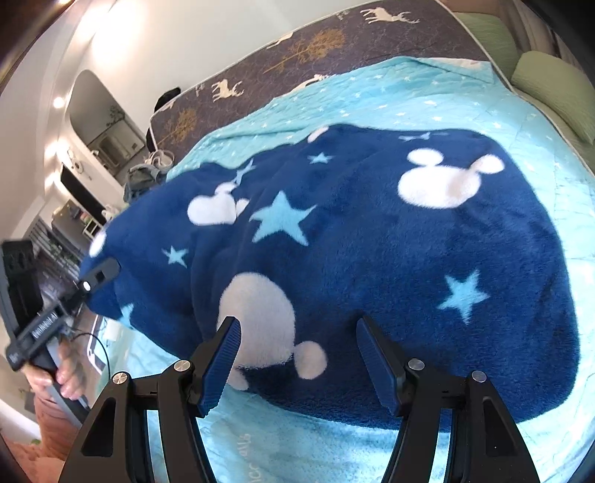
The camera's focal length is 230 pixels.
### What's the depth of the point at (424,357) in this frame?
It's 8.8 cm away.

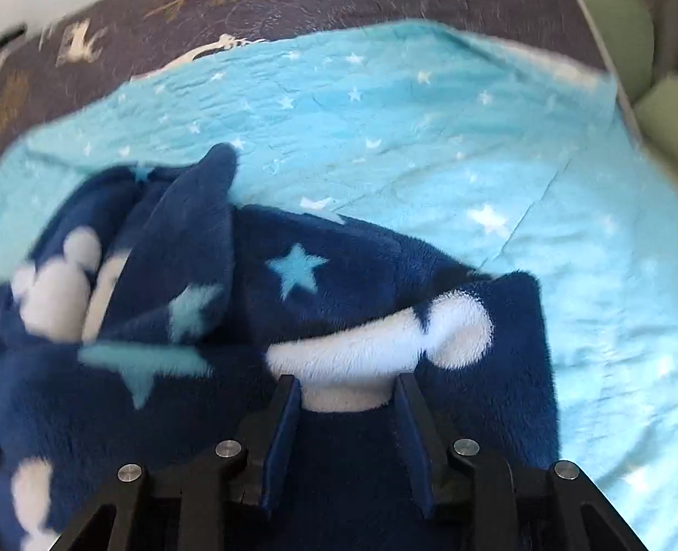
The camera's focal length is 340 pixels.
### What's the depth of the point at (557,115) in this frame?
It's 35.0 cm away.

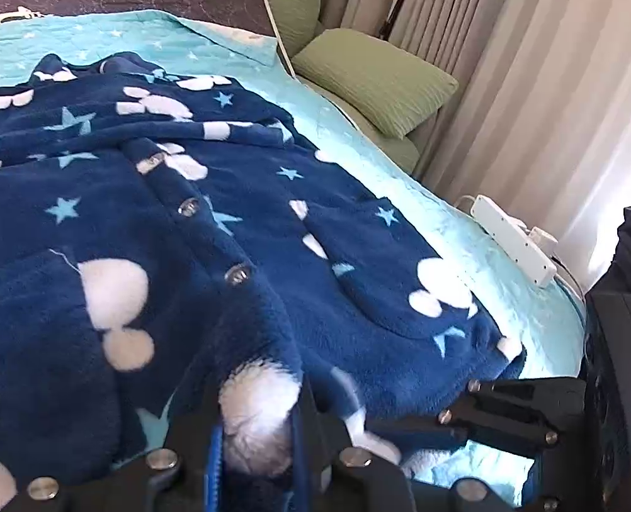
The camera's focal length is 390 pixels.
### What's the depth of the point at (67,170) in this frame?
It's 26.8 cm away.

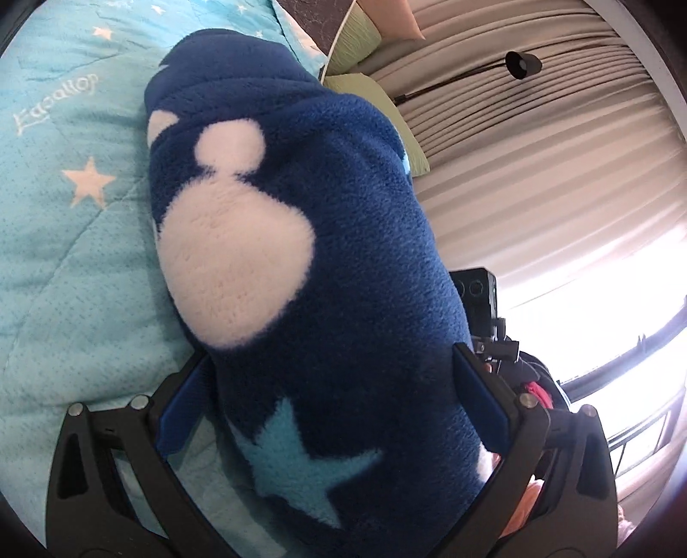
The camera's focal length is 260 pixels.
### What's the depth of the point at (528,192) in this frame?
It's 83.9 cm away.

